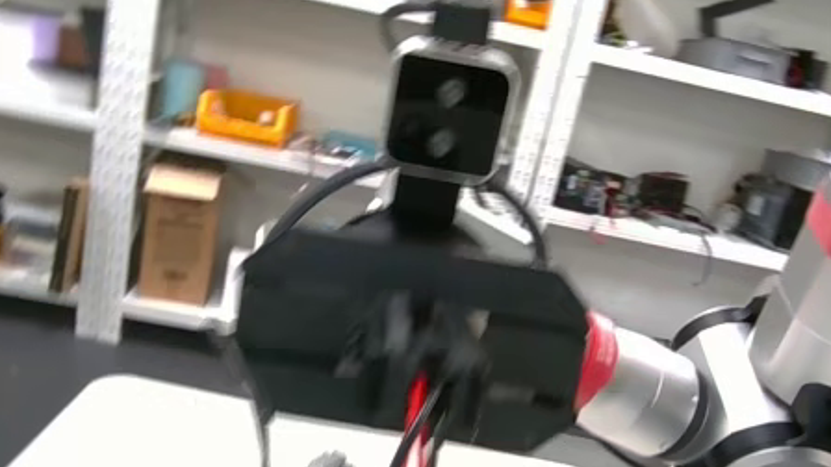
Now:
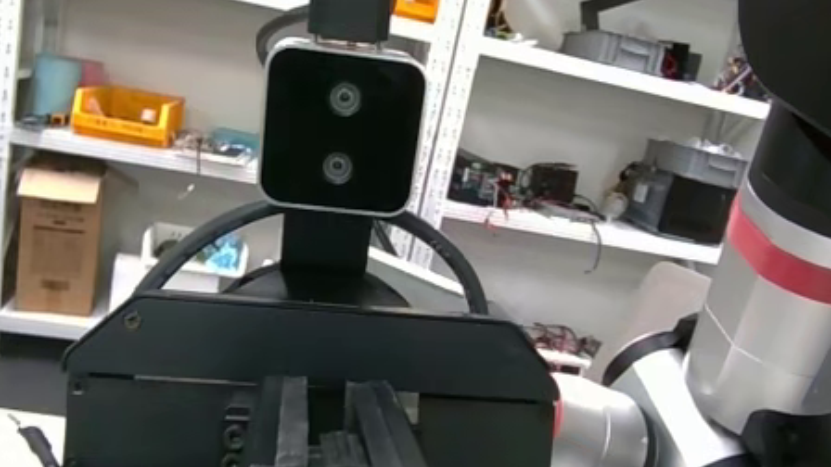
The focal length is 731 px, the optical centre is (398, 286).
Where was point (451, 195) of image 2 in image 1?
[557, 202]
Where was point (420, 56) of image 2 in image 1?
[527, 62]
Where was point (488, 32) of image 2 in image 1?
[601, 39]
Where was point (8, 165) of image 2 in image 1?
[138, 162]
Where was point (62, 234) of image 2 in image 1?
[183, 228]
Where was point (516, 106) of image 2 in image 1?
[626, 114]
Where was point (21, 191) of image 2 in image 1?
[148, 187]
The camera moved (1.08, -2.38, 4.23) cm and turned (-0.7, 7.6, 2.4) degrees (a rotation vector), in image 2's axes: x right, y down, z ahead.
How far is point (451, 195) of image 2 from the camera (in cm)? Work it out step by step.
In image 1: (557, 202)
Lens distortion: small
Corrected for the turn = (557, 202) rotated by (0.7, -7.6, -2.4) degrees = (454, 190)
Disparity in y = 190 - 195 = -5 px, too small to triangulate
Depth by eye ≈ 275.6 cm
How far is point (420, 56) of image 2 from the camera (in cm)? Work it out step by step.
In image 1: (527, 62)
Lens distortion: small
Corrected for the turn = (527, 62) rotated by (0.7, -7.6, -2.4) degrees = (420, 52)
Disparity in y = 52 - 56 = -4 px, too small to triangulate
Depth by eye ≈ 258.3 cm
